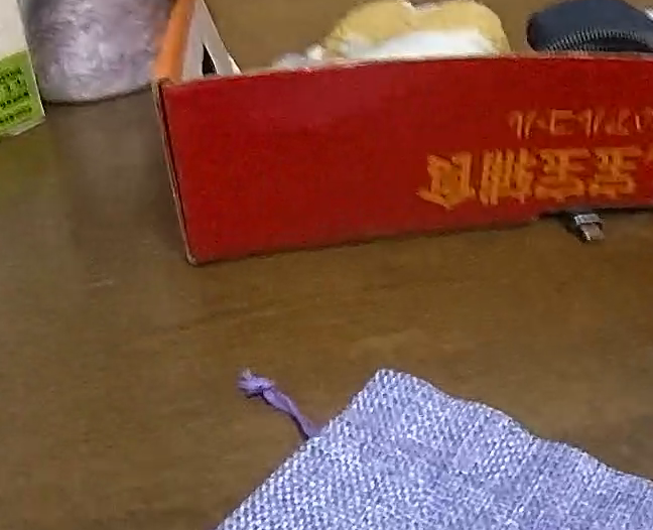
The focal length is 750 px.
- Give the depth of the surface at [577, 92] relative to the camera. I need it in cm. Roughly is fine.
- 25 centimeters
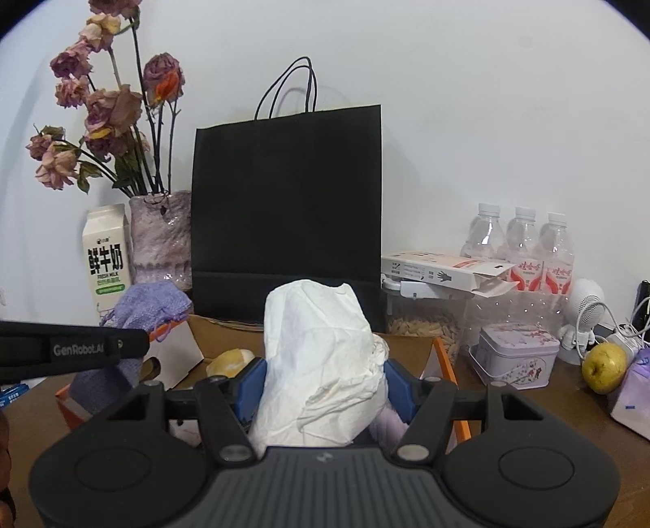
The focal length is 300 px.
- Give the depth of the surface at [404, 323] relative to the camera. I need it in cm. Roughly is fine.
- 36 centimeters
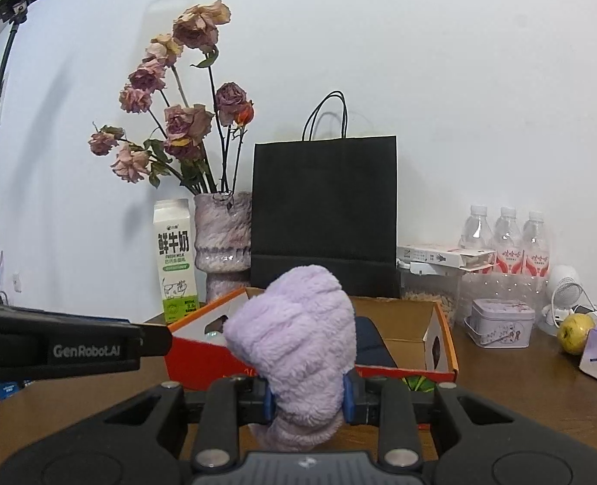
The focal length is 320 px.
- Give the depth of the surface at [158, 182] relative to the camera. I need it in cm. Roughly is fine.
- 56 centimeters
